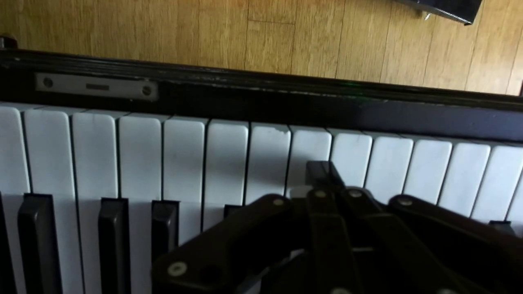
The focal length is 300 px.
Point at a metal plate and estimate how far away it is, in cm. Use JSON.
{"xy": [97, 86], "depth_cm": 17.2}
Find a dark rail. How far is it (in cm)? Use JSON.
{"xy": [253, 100], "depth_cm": 17.7}
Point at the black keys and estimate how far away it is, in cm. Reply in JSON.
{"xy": [115, 241], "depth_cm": 16.4}
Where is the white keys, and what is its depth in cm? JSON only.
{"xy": [141, 159], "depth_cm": 16.3}
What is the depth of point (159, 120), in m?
0.159
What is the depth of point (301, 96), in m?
0.177
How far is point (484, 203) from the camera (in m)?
0.181
